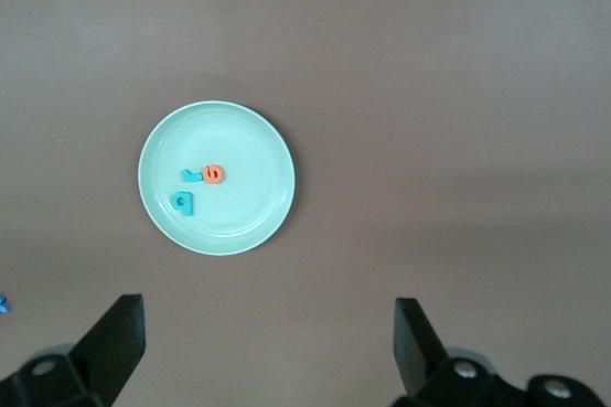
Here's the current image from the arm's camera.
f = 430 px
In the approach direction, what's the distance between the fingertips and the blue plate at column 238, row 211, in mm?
394

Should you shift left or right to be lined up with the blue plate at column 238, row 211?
left

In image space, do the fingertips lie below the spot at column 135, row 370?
no

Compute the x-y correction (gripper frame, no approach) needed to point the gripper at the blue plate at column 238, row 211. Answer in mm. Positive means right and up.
-68, -64

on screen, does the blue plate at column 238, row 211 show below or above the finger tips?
above

